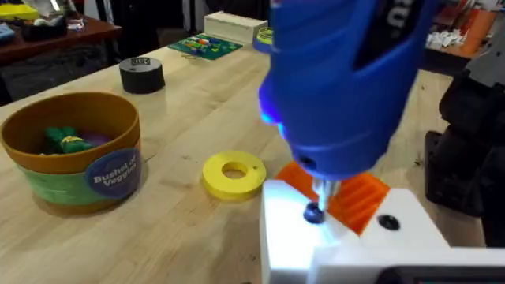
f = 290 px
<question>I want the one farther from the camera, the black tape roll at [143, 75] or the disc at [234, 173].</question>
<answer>black tape roll</answer>
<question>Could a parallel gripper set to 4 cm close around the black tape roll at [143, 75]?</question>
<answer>no</answer>
